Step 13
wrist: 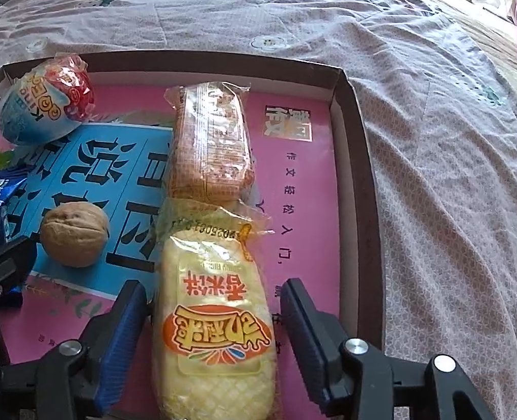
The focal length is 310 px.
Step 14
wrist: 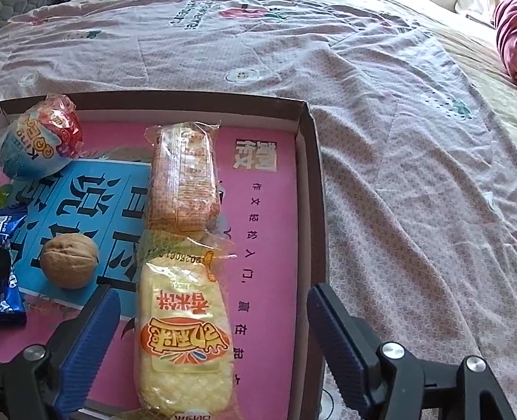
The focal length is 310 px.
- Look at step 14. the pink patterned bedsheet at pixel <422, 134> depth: 26 cm
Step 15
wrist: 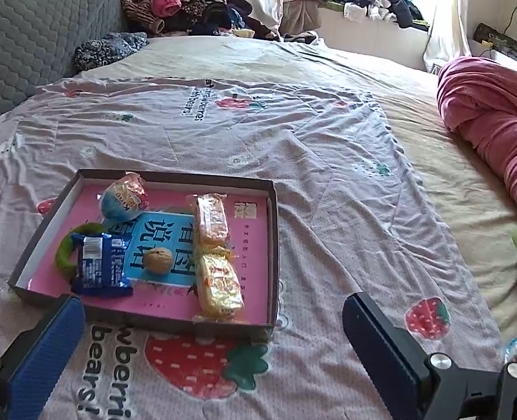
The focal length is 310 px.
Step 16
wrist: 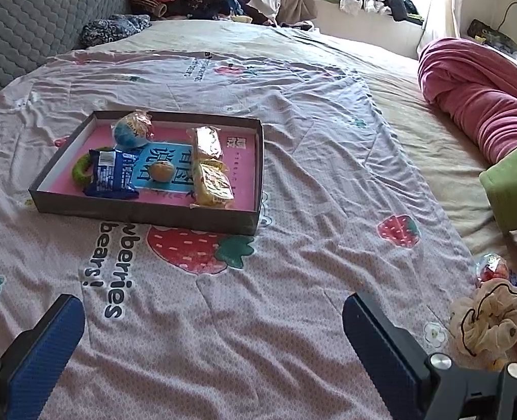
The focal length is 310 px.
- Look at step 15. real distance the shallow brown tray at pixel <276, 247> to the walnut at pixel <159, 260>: 13 cm
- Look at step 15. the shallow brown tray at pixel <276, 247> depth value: 36 cm
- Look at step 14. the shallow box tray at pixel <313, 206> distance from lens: 18 cm
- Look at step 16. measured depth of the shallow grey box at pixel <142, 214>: 35 cm
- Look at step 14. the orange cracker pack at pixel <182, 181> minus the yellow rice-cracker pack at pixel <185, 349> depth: 6 cm
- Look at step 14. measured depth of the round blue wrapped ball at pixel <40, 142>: 17 cm
